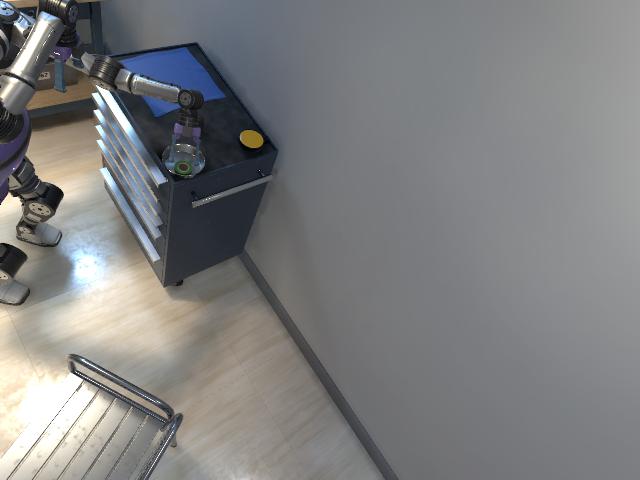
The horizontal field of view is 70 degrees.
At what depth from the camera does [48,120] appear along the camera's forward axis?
2749 millimetres

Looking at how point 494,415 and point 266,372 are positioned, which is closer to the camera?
point 494,415

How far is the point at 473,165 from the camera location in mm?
1240

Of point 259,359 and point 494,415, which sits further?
point 259,359

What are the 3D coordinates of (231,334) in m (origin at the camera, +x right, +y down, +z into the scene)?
(-0.465, 0.496, 2.418)

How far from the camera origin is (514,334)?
4.406ft

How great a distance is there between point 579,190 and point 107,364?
205.3cm

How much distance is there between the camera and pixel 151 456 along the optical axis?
4.572 feet

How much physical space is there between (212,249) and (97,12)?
4.239 ft

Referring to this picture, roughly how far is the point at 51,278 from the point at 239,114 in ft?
4.171

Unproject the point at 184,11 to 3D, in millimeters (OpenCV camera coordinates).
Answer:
(-629, -1061, 2137)

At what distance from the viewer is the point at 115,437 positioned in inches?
64.19

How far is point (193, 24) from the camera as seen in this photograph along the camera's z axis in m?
2.117

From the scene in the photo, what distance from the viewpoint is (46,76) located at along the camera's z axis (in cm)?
249.1

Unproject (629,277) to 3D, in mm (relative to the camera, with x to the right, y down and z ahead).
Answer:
(695, 84, 1033)

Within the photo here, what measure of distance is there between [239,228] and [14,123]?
123.2 centimetres

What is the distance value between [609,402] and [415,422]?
873 mm

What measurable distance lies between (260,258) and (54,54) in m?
1.453

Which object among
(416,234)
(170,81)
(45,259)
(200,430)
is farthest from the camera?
(45,259)

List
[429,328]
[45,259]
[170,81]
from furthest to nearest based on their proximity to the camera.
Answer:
[45,259], [170,81], [429,328]

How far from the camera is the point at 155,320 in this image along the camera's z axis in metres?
2.331

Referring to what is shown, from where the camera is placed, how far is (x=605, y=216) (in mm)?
1025

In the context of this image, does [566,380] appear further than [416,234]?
No
